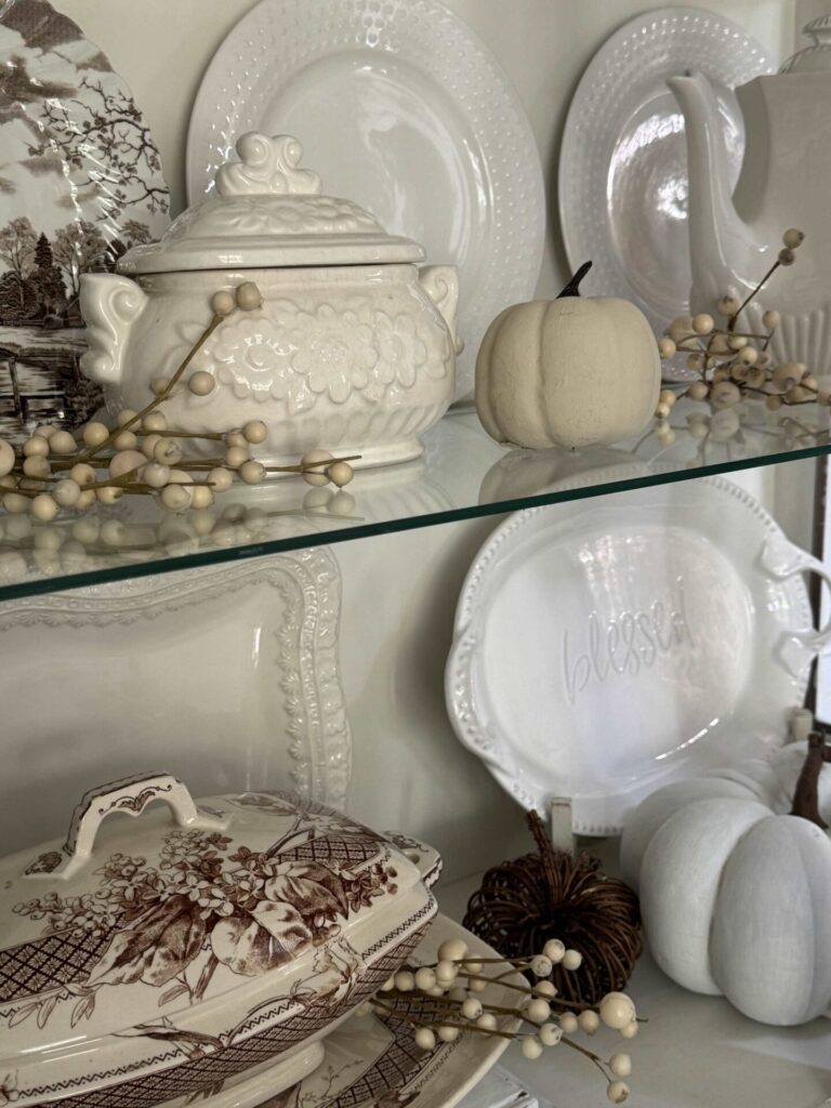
depth of the tureen lid at (269, 222) Estimated at 1102 millimetres.
Is the white ceramic tureen at (307, 326) small enough across to fit a 100 millimetres opening? Yes or no? no
Tell me how long the white hobnail plate at (645, 152) is, end to end. close to 249 millimetres
